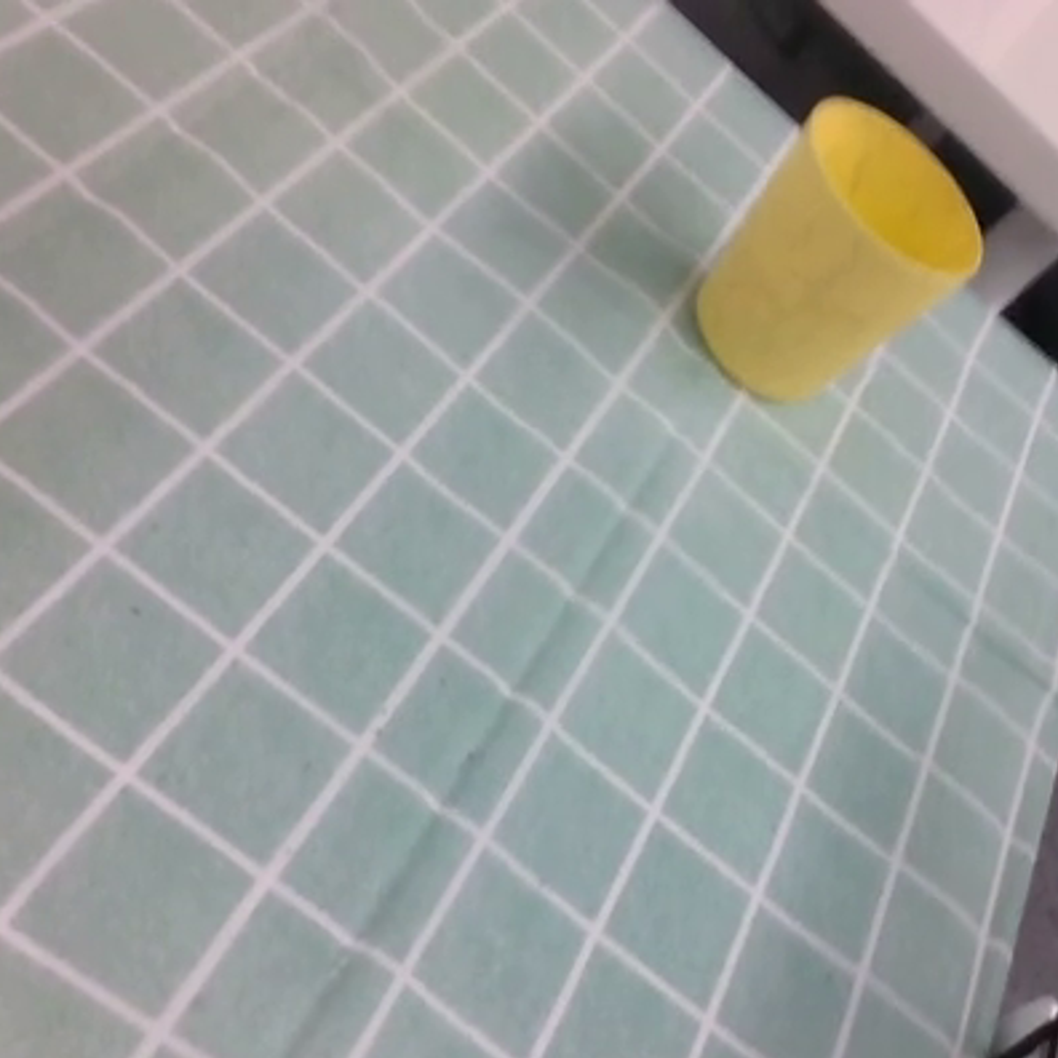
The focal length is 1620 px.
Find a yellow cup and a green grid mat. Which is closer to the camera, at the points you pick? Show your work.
Yellow cup: at (832, 244), depth ≈ 53.3 cm
Green grid mat: at (265, 666), depth ≈ 40.5 cm
Depths: 40.5 < 53.3
Answer: green grid mat
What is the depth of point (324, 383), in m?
0.468
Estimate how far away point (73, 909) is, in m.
0.344
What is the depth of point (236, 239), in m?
0.478
